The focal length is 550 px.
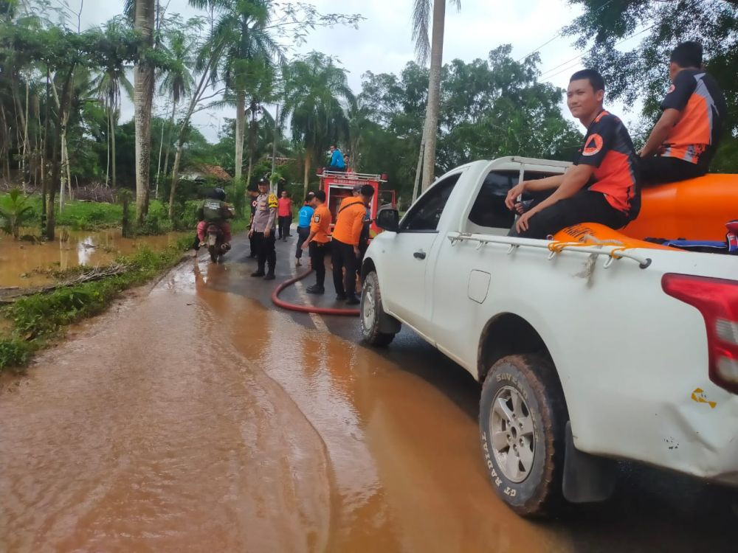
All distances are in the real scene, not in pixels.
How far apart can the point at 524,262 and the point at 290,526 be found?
1.74 metres

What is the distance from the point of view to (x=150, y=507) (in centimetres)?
271

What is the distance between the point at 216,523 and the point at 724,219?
306 centimetres

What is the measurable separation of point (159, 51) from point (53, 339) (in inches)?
393

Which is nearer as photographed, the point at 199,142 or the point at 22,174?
the point at 22,174

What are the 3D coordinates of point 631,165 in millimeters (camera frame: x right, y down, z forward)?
(1512, -640, 3182)

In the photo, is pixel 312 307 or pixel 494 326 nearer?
pixel 494 326

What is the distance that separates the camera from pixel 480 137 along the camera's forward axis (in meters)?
32.9

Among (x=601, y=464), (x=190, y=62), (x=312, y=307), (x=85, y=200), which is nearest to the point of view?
(x=601, y=464)

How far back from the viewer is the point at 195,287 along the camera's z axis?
886 cm

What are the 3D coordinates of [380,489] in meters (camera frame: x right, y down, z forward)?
(0.06, 1.16, 3.01)

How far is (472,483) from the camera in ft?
10.2

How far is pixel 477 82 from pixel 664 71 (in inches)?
1150

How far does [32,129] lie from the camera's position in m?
35.5

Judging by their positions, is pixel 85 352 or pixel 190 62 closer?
pixel 85 352

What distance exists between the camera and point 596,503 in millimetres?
2895

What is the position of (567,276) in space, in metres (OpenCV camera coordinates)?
(0.89, 0.00, 2.48)

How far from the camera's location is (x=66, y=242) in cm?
1376

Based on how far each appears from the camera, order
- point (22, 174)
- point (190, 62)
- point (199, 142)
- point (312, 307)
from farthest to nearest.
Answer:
1. point (199, 142)
2. point (22, 174)
3. point (190, 62)
4. point (312, 307)

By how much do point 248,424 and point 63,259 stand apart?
9.29 m

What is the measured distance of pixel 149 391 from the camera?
4258 millimetres

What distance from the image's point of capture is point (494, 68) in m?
40.6

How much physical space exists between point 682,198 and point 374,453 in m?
2.39
